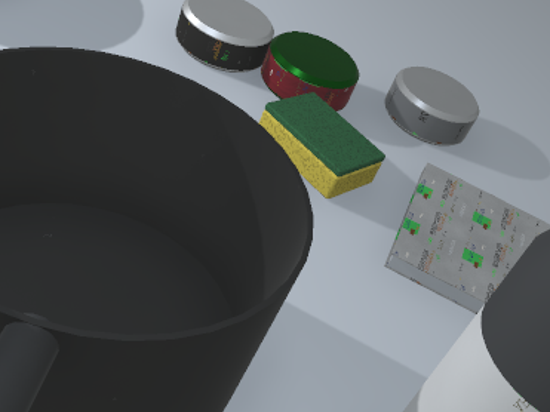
point column 366, row 338 observed depth: 50 centimeters
dist point column 227, row 280 to the can located at column 309, row 68: 26 centimeters
range to the can located at column 309, row 68: 66 centimeters
the pot located at column 71, row 242 depth from viewpoint: 47 centimeters
